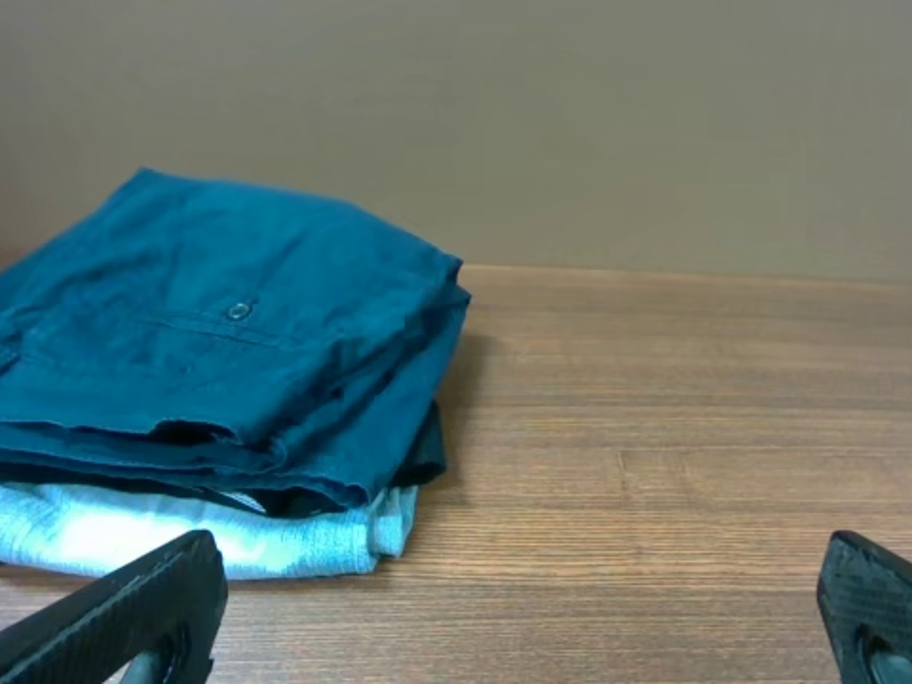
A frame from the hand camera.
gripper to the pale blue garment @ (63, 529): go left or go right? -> Left.
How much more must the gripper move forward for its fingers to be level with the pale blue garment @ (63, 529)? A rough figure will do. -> 14 cm.
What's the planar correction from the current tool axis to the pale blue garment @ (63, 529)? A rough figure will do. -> Left: 21 cm, down: 12 cm.
